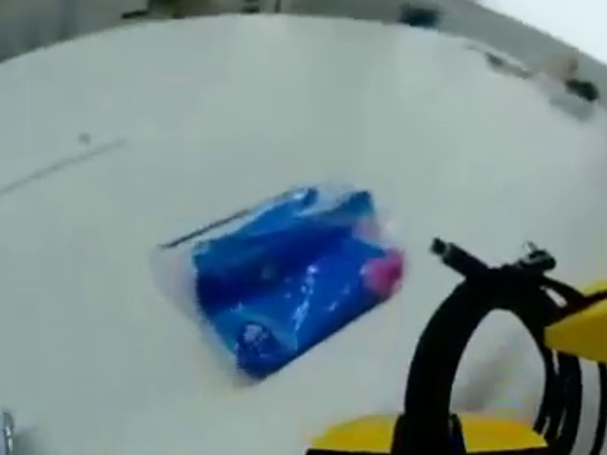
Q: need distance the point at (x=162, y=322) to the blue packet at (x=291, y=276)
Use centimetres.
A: 8.0cm.
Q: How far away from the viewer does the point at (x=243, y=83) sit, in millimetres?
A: 470mm.
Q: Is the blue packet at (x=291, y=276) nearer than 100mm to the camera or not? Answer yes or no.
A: No.
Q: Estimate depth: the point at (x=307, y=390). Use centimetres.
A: 17.3cm.
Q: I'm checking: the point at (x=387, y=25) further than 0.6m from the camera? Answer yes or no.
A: Yes.
